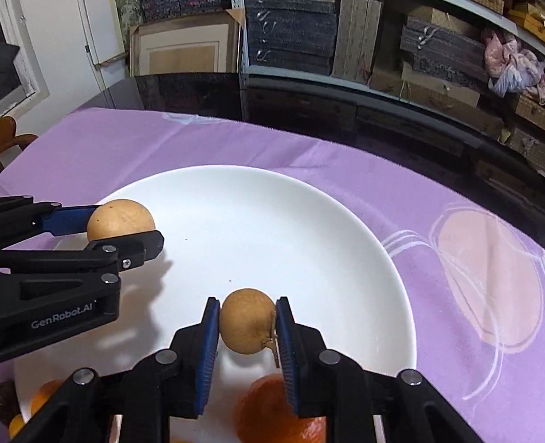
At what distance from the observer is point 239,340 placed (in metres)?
0.11

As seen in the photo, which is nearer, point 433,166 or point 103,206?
point 103,206

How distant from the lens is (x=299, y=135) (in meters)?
0.31

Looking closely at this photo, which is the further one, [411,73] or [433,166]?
[433,166]

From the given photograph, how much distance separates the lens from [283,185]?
0.675 feet

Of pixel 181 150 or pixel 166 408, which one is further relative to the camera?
pixel 181 150

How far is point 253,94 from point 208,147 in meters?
1.10

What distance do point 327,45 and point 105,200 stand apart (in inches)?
44.27

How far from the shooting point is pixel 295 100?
1210 mm

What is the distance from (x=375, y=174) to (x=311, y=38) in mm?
1007

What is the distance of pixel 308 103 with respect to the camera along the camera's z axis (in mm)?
1195

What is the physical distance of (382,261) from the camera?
160mm

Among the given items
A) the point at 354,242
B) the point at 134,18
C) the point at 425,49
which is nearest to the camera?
the point at 354,242

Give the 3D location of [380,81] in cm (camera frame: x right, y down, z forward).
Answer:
(45.8, -58.4, 96.4)

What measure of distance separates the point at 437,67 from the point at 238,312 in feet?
3.79

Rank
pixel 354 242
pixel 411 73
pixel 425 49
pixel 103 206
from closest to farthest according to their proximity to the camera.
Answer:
pixel 103 206
pixel 354 242
pixel 425 49
pixel 411 73

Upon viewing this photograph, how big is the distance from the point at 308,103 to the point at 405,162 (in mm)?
524

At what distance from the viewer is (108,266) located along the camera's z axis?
103 mm

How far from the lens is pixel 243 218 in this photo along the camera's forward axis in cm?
21.0

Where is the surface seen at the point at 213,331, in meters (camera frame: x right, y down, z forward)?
(-0.022, 0.042, 0.096)

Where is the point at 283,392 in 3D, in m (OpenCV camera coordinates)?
(0.006, 0.075, 0.103)

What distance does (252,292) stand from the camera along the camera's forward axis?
0.12m

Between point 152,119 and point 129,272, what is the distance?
271 mm
